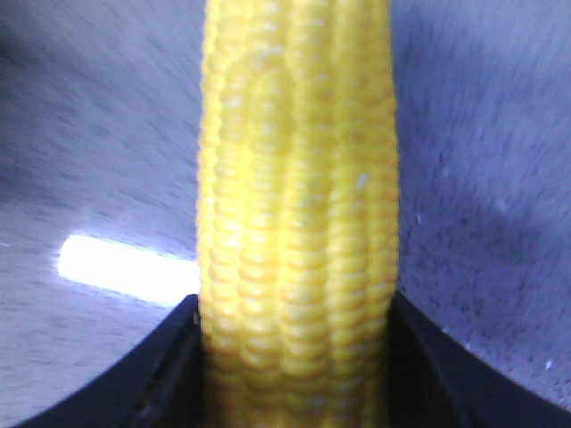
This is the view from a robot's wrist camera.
1. Depth to the point at <396, 42>, please. (in millimetres) Roughly is fine.
224
2. Depth to the point at <34, 127>, please. (in millimetres) Roughly is fine.
233
3. Depth to the point at <239, 344>, please. (in millimetres) Roughly is fine.
88
